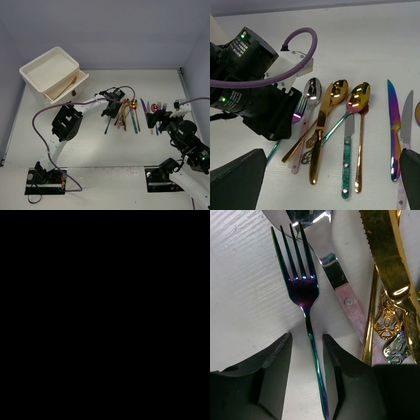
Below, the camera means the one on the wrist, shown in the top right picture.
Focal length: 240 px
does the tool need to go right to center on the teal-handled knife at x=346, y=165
Yes.
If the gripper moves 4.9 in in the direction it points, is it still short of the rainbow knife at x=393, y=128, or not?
Yes.
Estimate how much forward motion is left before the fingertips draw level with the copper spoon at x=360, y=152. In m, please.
0.161
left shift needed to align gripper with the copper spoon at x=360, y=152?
No.
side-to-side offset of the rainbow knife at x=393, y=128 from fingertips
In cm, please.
right: 11.4
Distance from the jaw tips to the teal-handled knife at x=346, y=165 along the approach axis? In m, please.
0.138
